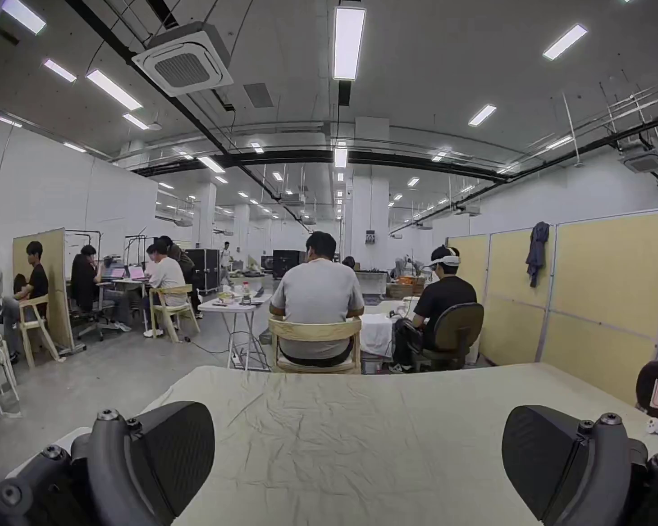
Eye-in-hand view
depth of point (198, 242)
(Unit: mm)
Its depth is about 7817 mm.

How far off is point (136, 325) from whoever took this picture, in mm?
Depth: 3289 mm.

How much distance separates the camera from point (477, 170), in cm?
Close to 604.9 cm.

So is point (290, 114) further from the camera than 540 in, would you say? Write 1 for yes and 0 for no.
0

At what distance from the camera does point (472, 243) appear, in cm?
Depth: 276.0 cm.

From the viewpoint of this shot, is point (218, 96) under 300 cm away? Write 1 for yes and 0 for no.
0

